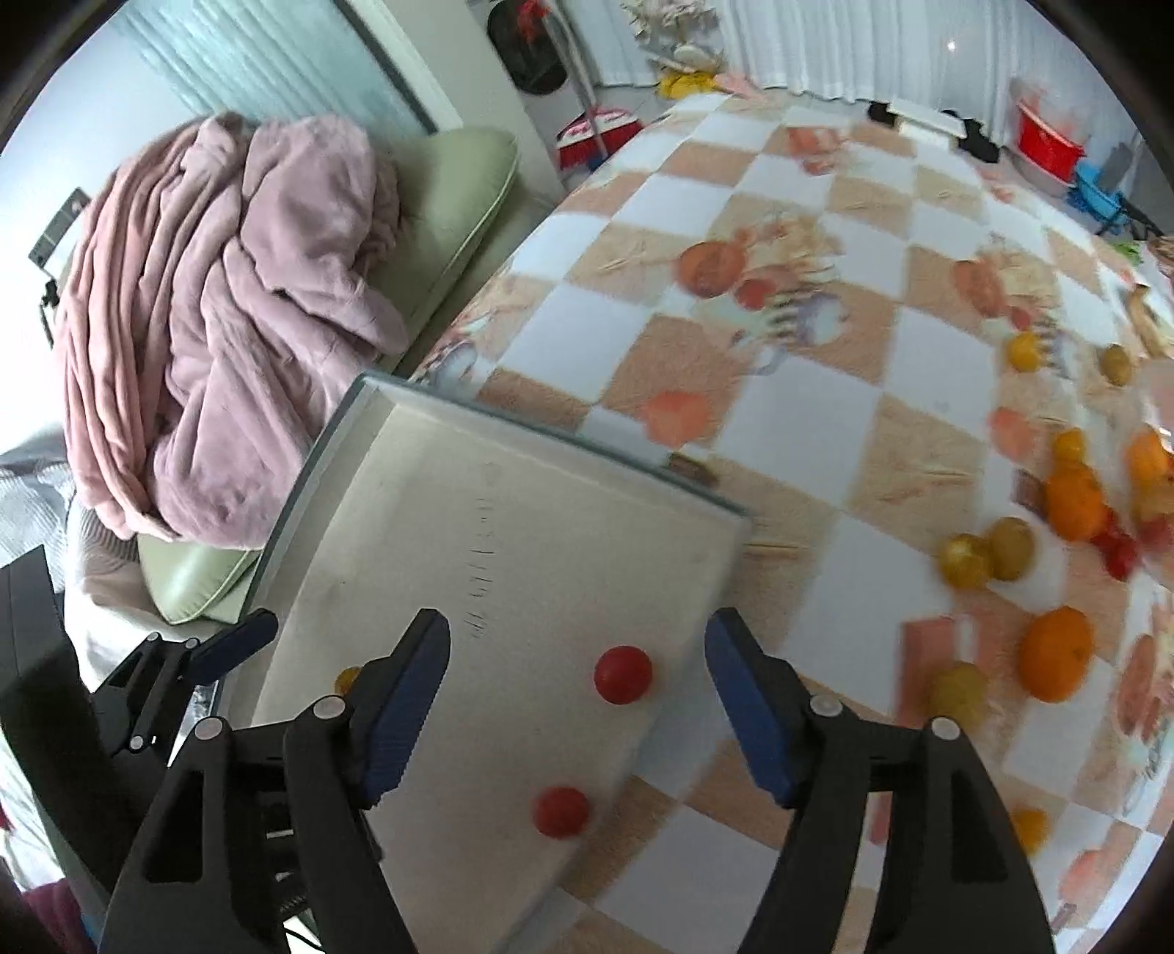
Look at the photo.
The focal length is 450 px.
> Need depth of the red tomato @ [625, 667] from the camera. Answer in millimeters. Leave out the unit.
154
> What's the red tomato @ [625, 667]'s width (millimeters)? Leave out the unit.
21
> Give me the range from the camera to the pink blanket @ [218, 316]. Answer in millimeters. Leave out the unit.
372
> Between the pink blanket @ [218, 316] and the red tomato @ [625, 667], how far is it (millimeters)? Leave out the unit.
561
